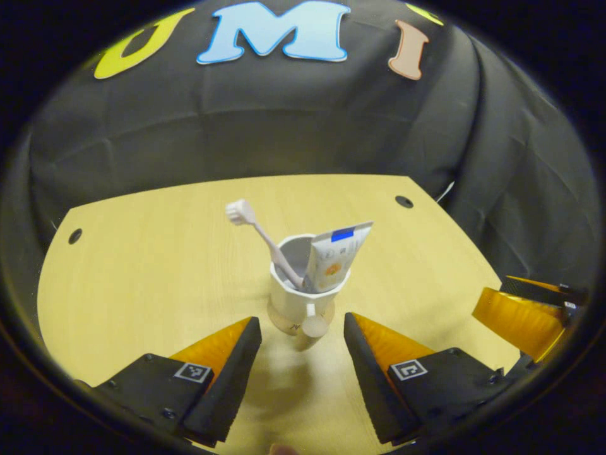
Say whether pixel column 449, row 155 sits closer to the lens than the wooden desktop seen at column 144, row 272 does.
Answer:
nope
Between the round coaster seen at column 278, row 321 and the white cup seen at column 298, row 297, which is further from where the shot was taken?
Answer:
the round coaster
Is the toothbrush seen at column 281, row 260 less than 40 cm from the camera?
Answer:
yep
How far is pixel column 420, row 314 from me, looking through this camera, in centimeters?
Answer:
29.8 cm
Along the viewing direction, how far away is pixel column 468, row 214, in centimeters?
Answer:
62.8 cm
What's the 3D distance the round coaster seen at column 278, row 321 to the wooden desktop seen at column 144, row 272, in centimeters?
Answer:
25.2 cm
